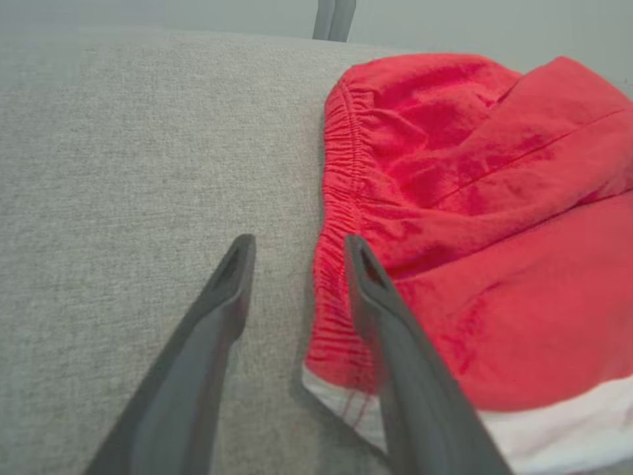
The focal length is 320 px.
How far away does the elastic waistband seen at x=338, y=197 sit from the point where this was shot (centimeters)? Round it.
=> 14 centimeters
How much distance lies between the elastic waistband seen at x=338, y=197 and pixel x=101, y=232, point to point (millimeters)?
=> 98 millimeters
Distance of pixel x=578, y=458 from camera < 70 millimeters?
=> no
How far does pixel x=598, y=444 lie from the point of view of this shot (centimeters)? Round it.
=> 10 centimeters
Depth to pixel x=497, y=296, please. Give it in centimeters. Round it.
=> 11 centimeters
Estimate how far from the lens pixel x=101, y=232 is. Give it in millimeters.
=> 116 millimeters
